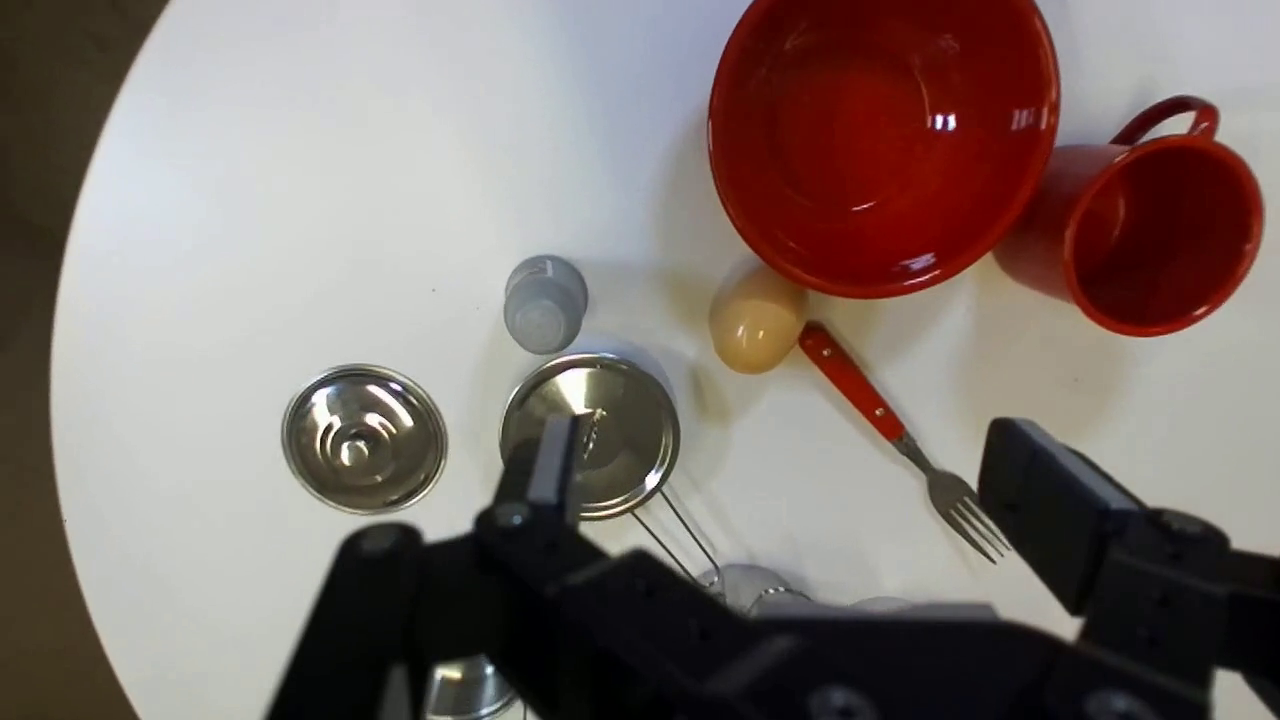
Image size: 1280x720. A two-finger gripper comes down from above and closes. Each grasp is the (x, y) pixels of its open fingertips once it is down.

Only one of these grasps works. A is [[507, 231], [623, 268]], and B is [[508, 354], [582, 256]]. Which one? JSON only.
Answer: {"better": "B", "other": "misses"}

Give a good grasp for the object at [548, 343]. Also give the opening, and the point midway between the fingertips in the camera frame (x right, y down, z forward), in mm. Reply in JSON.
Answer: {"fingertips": [[489, 282], [601, 324]], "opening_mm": 59, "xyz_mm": [-49, -30, 368]}

